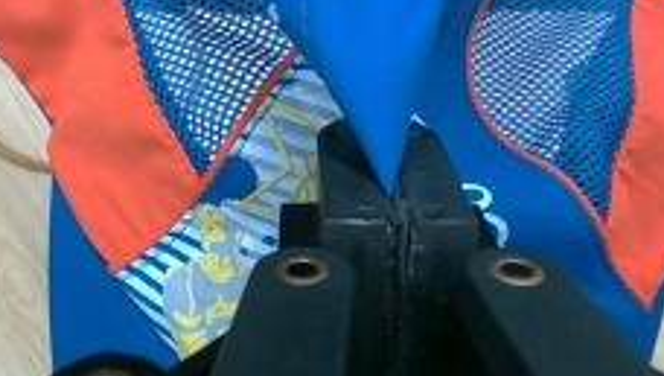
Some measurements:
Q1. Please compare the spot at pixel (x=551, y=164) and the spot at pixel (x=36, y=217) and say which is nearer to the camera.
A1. Comparing the spot at pixel (x=551, y=164) and the spot at pixel (x=36, y=217), the smaller distance from the camera belongs to the spot at pixel (x=551, y=164).

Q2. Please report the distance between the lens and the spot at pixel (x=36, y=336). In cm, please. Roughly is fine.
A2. The depth at the spot at pixel (x=36, y=336) is 36 cm.

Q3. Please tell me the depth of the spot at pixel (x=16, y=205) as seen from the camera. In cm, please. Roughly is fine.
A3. The distance from the camera to the spot at pixel (x=16, y=205) comes out to 38 cm.

